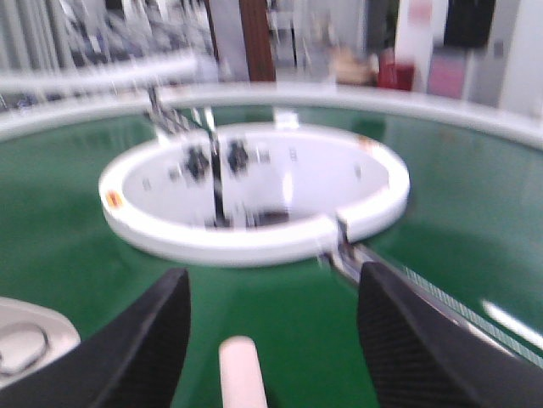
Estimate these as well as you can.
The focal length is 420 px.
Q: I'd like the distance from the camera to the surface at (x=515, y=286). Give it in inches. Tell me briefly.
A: 24.1 in from the camera.
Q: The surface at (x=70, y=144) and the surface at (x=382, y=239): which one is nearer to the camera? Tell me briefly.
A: The surface at (x=382, y=239) is the nearer one.
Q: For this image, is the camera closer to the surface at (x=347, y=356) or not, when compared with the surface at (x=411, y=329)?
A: No
